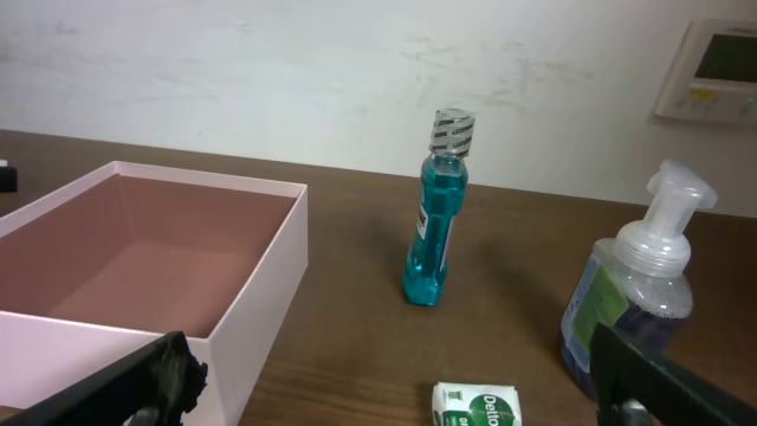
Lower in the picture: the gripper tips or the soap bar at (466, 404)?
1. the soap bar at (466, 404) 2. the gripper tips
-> 1.
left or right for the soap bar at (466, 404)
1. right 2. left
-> 1.
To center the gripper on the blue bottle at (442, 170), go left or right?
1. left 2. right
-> 2.
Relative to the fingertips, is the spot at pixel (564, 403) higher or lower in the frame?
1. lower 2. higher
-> 1.
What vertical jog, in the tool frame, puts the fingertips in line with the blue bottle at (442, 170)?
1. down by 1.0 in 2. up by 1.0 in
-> 1.
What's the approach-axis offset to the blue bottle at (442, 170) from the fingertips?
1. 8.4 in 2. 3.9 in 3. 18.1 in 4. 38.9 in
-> 1.
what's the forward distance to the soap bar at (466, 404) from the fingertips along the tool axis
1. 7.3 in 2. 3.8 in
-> 2.
